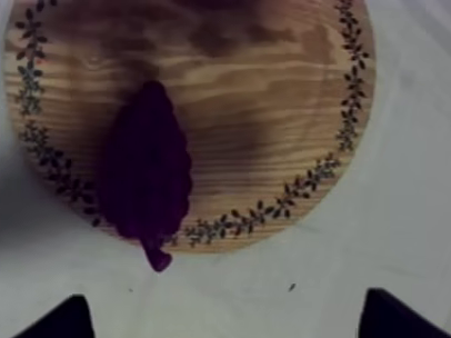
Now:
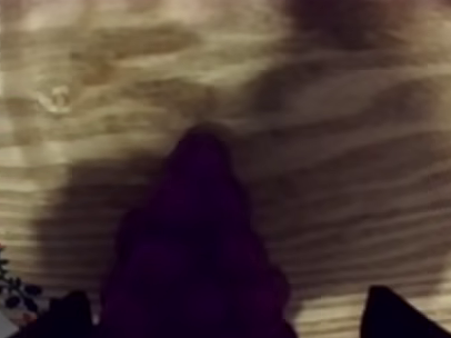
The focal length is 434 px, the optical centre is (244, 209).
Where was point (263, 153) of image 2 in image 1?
[175, 95]
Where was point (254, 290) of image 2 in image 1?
[177, 129]
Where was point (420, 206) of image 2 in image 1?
[240, 124]
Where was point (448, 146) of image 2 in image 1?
[252, 98]
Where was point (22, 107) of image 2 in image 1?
[75, 62]
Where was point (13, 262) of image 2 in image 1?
[51, 137]
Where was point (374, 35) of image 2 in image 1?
[222, 51]
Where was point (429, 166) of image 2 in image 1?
[243, 106]
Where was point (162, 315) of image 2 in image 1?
[144, 132]
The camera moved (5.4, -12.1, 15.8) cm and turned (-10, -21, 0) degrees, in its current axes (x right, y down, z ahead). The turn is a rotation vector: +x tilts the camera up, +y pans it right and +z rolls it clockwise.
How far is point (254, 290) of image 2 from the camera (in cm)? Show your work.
In image 1: (177, 129)
Lens distortion: small
Without the rotation = (177, 129) rotated by (10, 21, 0) degrees = (339, 45)
Parallax in y = 45 - 290 = -245 px
Pixels from centre = 45 - 209 = -164 px
Depth = (focal length · move down - pixels from centre · move ahead) / parallax = (434 · (-12.1) - (-164) · 15.8) / (-245) = (-5251.4 - (-2591.2)) / (-245) = -2660.2 / (-245) = 10.9 cm
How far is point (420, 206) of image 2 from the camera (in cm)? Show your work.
In image 1: (240, 124)
Lens distortion: too large to triangulate
Depth ≈ 13.6 cm
